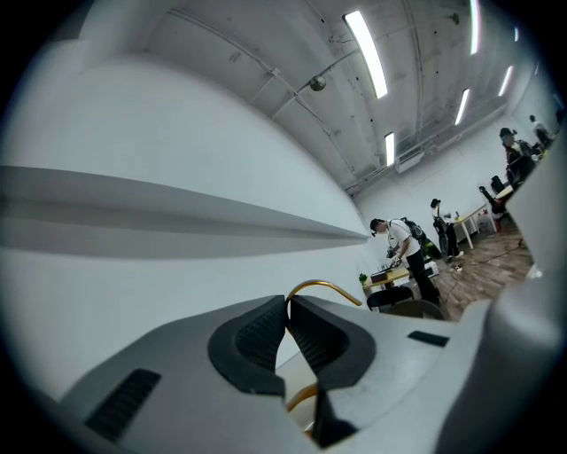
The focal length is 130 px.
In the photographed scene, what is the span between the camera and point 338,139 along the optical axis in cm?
240.8

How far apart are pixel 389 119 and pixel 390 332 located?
403.3 centimetres

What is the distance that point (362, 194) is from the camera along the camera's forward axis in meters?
4.287

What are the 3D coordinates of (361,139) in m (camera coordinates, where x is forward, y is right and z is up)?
(2.502, 1.749, 1.986)

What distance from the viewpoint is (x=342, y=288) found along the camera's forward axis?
1.103m

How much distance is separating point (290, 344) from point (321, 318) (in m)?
0.636

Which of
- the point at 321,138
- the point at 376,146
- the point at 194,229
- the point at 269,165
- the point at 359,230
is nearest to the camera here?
the point at 194,229

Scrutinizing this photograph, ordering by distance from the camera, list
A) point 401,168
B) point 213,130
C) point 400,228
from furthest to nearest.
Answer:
point 401,168 → point 400,228 → point 213,130

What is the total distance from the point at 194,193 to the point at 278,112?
181.5 centimetres

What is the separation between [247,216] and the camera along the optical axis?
0.568 meters

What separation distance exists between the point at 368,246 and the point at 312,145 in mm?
2926

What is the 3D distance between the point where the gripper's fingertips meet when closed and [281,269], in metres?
0.590

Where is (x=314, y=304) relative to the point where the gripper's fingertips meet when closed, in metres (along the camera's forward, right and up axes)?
(-0.021, 0.014, -0.004)

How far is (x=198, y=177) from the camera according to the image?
1.190ft

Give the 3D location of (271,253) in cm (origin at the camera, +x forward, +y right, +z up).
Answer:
(67.7, -6.7, -13.9)

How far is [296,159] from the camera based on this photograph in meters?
1.338

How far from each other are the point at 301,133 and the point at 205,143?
6.611ft

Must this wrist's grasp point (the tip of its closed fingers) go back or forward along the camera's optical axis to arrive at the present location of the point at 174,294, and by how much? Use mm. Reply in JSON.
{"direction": "forward", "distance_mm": 189}

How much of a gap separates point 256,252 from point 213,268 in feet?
0.707

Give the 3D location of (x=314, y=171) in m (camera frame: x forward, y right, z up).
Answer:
(1.751, 0.420, 0.758)

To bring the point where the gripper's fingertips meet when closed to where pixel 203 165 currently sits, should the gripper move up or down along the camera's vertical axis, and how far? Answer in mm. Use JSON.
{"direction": "up", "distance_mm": 263}

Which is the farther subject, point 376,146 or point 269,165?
point 376,146

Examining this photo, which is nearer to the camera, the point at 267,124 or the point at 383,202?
the point at 267,124

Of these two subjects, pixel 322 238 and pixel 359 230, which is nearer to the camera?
pixel 322 238

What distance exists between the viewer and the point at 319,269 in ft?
3.132

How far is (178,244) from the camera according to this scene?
0.373 m

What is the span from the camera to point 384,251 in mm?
3663
